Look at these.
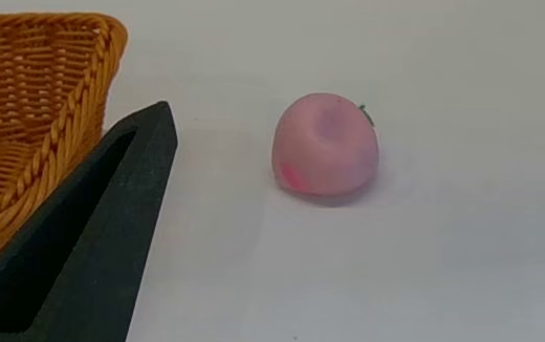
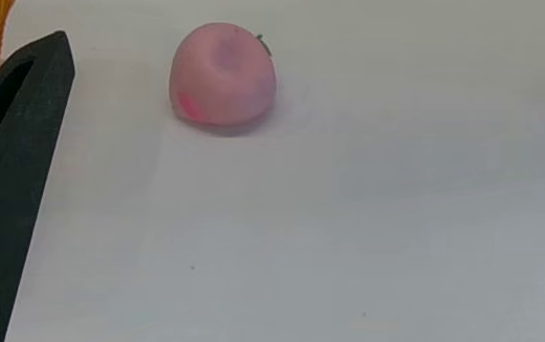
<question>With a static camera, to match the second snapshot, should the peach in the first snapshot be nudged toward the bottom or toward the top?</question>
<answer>toward the top</answer>
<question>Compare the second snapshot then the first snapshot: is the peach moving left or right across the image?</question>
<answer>right</answer>
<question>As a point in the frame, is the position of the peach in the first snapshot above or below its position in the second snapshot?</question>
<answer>below</answer>
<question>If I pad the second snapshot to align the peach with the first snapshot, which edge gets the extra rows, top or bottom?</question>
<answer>top</answer>
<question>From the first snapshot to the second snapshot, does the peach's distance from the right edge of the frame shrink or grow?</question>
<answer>grow</answer>
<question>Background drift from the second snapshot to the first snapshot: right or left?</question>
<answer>right</answer>
